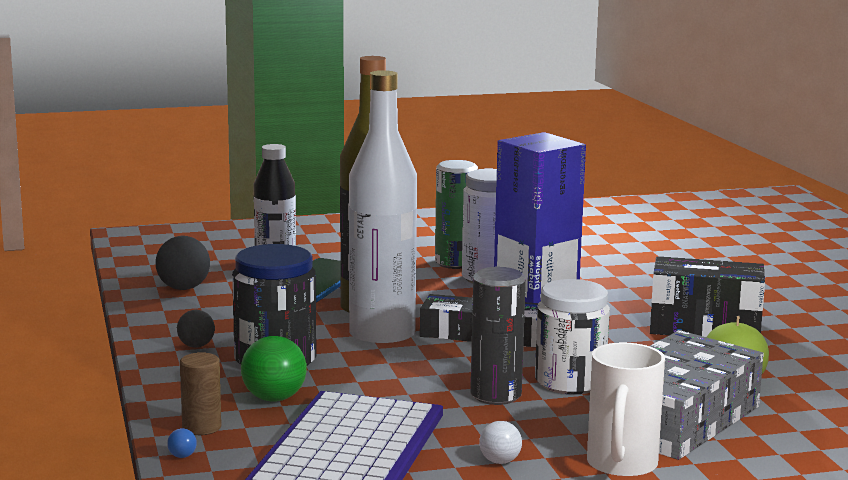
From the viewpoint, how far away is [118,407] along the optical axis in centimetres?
327.2

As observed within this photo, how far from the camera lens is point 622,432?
4.483ft

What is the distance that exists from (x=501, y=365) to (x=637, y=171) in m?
3.742

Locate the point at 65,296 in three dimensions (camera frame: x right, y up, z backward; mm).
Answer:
(-921, -145, -3936)

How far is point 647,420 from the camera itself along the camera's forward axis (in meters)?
1.403

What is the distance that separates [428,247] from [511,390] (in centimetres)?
53.3

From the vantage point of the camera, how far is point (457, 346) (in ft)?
5.645

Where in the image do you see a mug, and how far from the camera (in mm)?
(625,408), 1395 mm

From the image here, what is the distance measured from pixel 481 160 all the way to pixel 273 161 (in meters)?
3.424

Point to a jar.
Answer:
(274, 297)

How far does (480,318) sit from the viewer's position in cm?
154.2

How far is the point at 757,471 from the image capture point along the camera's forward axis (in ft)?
4.682

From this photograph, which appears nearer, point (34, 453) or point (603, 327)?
point (603, 327)

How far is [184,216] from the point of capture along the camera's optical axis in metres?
4.634

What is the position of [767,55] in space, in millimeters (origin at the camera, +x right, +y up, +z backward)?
(1201, 645, -5355)

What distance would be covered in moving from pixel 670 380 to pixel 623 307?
0.378 meters

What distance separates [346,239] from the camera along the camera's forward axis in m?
1.797

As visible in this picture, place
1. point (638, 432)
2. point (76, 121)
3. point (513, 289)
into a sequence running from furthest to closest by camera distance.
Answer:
1. point (76, 121)
2. point (513, 289)
3. point (638, 432)

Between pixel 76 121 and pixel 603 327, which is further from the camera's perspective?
pixel 76 121
